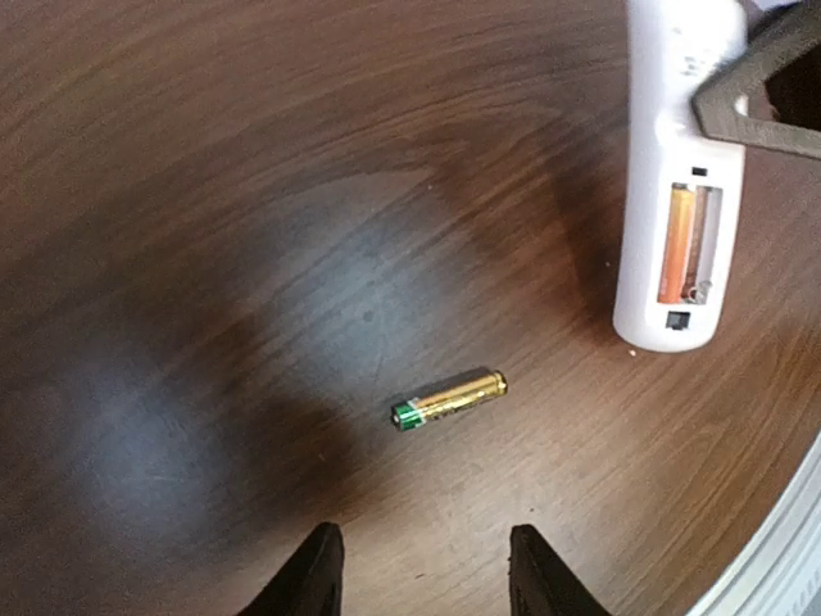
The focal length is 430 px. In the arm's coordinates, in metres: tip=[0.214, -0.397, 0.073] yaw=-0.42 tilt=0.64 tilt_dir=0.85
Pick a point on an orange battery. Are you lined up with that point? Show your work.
Orange battery: at (683, 204)
Going straight down, the gripper lands at: (390, 491)
Offset right in the picture ≈ 0.092 m
Offset up in the picture ≈ 0.099 m
Picture right, in the arm's axes = (cos(yaw), sin(yaw)) = (cos(-0.42), sin(-0.42)) = (0.913, -0.408)
Picture up, in the arm's axes = (-sin(yaw), cos(yaw)) = (0.408, 0.913)
Move = offset right × picture right + offset up × picture up = 0.092 × (0.913, -0.408) + 0.099 × (0.408, 0.913) = (0.124, 0.053) m
Target = tip + move = (0.214, -0.397) + (0.124, 0.053) = (0.338, -0.344) m
Distance to move = √(0.124² + 0.053²) = 0.135 m
Lined up (within 0.02 m)? 0.135 ≥ 0.02, so no
